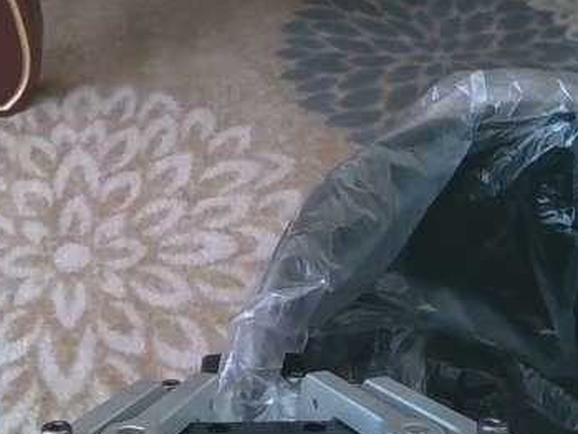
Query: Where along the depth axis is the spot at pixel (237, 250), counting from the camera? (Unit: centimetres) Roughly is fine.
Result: It's 57 cm away.
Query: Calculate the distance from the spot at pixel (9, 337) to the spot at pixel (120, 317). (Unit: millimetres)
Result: They're about 88 mm apart.
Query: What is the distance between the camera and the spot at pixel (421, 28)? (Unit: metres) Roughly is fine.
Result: Maybe 0.81 m.
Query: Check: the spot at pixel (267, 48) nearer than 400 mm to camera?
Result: no
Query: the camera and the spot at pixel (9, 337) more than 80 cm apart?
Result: no
